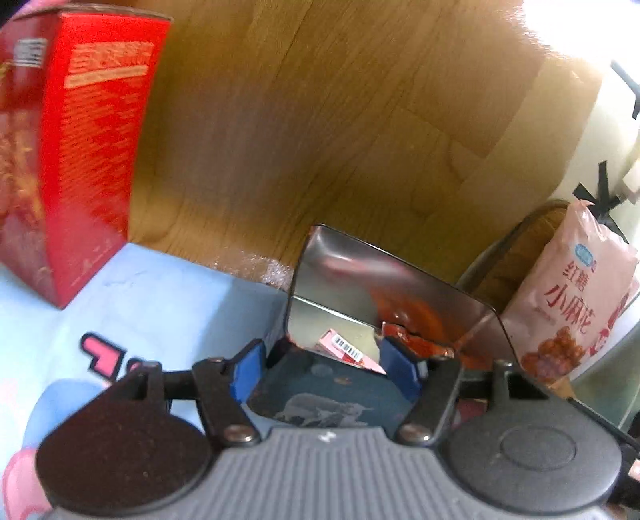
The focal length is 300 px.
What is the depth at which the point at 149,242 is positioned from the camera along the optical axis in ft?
0.801

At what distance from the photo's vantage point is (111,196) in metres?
0.173

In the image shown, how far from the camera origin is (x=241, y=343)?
21.8 centimetres

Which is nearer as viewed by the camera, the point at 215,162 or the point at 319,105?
the point at 319,105

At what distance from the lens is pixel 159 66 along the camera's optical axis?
16.6 centimetres

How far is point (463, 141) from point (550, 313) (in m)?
0.215

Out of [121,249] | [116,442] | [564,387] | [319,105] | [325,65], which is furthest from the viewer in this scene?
[564,387]

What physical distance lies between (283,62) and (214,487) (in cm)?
23.4

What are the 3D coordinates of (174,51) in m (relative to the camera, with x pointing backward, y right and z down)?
(-0.160, -0.119, -0.174)

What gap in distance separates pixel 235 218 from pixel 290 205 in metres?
0.055

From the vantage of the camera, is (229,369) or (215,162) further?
(215,162)

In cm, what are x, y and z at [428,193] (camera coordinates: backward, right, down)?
(-24.9, 9.1, -7.3)

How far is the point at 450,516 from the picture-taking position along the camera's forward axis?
35 mm

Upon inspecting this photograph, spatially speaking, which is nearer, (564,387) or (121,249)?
(121,249)

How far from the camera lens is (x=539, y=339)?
0.278 m

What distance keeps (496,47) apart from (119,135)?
0.928 ft

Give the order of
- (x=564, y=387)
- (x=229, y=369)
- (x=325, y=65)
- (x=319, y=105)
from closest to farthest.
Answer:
(x=229, y=369) → (x=325, y=65) → (x=319, y=105) → (x=564, y=387)

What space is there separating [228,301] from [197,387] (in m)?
0.172

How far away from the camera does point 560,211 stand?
0.857 feet

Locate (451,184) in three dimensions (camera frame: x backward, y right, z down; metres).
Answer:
(-0.240, 0.110, -0.080)

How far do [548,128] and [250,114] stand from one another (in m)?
0.259

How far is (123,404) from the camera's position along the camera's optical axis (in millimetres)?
62

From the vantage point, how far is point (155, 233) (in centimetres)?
25.2
